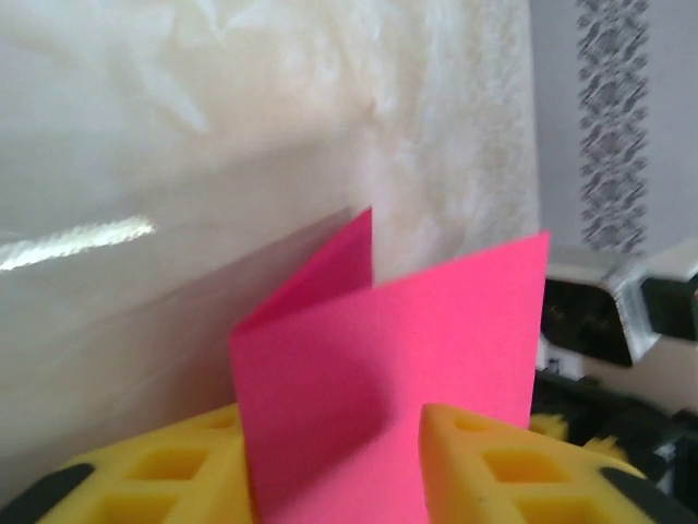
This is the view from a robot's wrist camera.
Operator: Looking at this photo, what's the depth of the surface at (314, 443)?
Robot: That's 8.4 centimeters.
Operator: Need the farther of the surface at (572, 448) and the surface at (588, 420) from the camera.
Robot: The surface at (588, 420) is deeper.
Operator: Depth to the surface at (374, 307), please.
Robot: Somewhere near 8.6 centimeters.
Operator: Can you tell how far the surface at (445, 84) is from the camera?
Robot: I'd say 22.9 centimeters.
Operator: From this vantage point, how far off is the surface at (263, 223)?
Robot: That's 11.3 centimeters.
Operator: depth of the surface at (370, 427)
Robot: It's roughly 9.4 centimeters from the lens.
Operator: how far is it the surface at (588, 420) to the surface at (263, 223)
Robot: About 14.8 centimeters apart.
